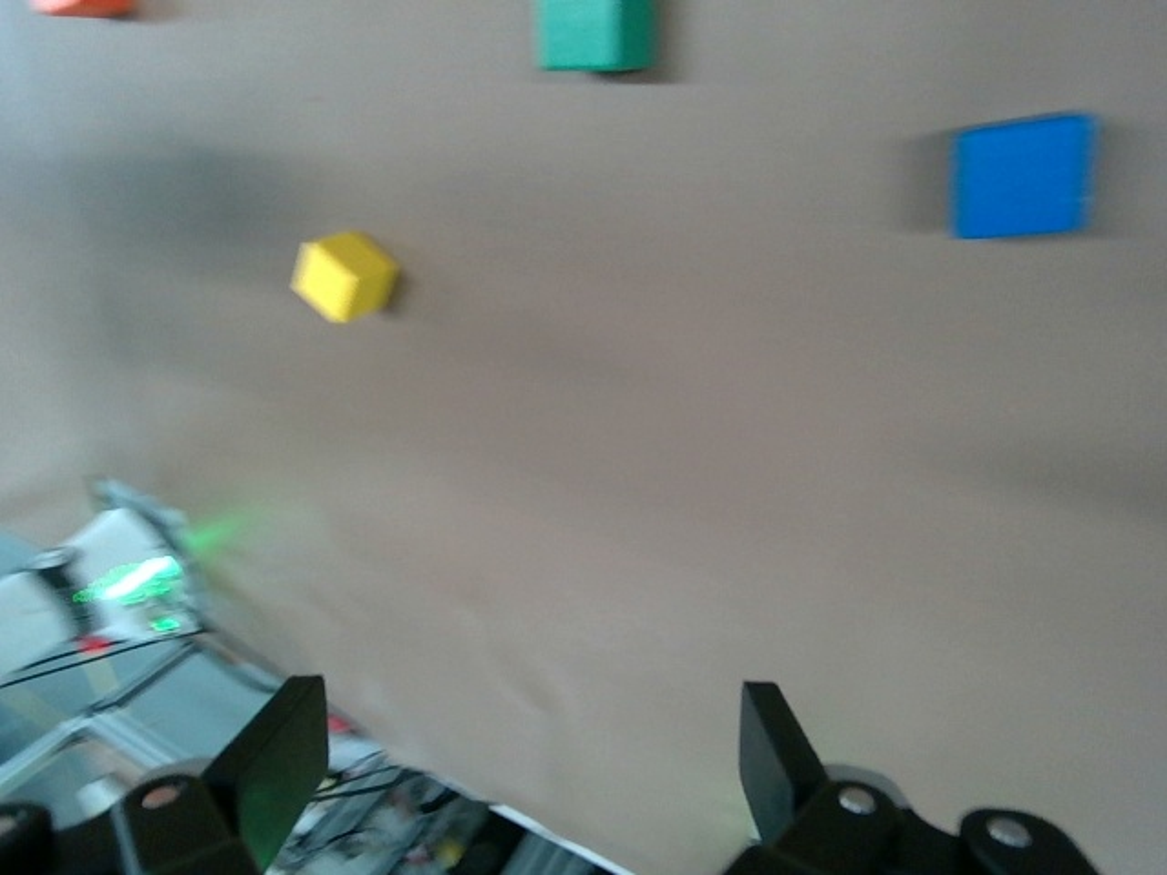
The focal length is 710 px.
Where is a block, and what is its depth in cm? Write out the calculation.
Position in the image: (1018, 172)
Edges: (1024, 121), (1024, 234)
Size in pixels = 234 - 121 = 113 px
Real size ≈ 4.9 cm
Depth = focal length · real size / size in pixels = 710 · 4.9 / 113 = 30.8 cm
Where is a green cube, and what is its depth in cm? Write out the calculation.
Position in the image: (580, 35)
Edges: (537, 35), (653, 35)
Size in pixels = 653 - 537 = 116 px
Real size ≈ 6.8 cm
Depth = focal length · real size / size in pixels = 710 · 6.8 / 116 = 41.6 cm
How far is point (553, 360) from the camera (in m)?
0.547
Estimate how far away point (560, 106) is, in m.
0.456
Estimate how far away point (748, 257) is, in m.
0.441
